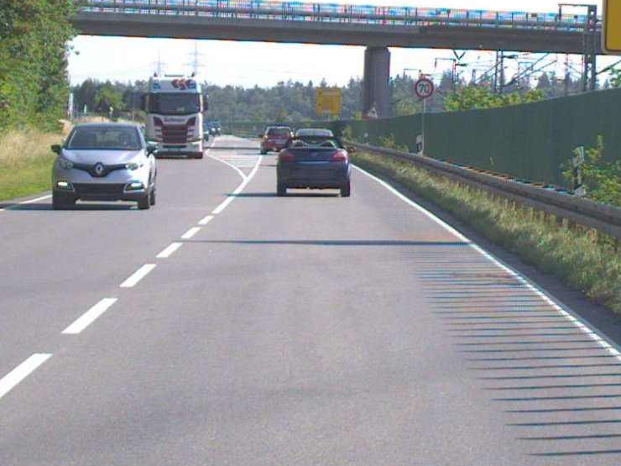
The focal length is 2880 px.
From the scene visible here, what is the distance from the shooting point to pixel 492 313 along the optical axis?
23.1 metres

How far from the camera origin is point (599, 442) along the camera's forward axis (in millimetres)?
13963

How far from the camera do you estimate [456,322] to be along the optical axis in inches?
866

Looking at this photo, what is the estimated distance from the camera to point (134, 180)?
52.9m

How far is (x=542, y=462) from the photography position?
13094mm

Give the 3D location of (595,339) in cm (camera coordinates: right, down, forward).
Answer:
(200, 74, 2023)

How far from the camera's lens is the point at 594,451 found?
13.5 m

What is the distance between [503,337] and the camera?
67.3 feet

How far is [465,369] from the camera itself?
698 inches

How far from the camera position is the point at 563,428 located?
14599 mm
